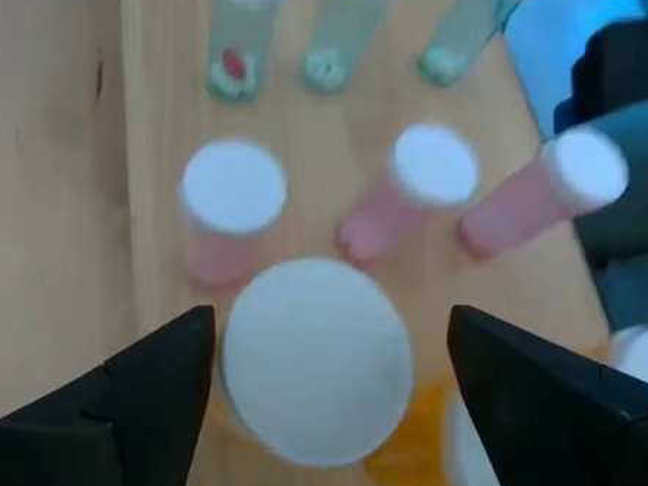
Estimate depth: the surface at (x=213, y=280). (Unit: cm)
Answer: 16.1 cm
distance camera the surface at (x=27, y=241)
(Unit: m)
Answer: 0.199 m
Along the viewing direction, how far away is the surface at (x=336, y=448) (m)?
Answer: 0.097 m
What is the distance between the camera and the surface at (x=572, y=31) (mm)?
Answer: 1803 mm
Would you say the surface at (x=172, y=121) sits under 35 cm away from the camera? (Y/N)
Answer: Y
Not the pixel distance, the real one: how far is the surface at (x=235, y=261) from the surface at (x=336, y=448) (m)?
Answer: 0.065 m
